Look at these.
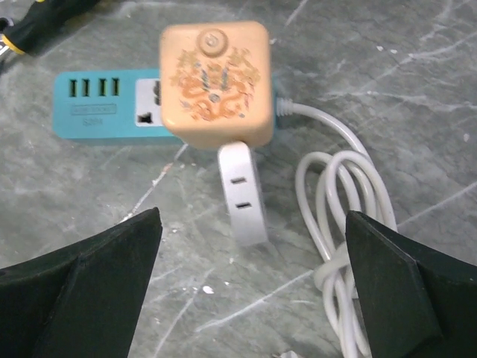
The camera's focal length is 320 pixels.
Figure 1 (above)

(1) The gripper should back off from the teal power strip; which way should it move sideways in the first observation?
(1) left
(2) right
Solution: (2) right
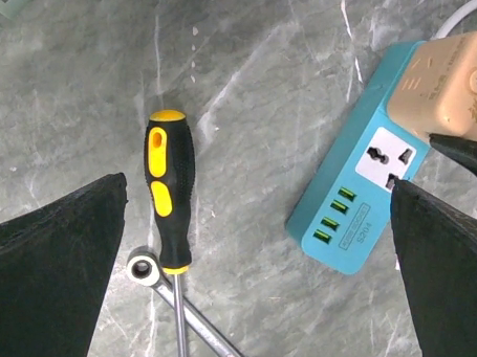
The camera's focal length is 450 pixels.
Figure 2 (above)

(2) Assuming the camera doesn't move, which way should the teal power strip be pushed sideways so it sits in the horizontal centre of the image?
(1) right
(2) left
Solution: (2) left
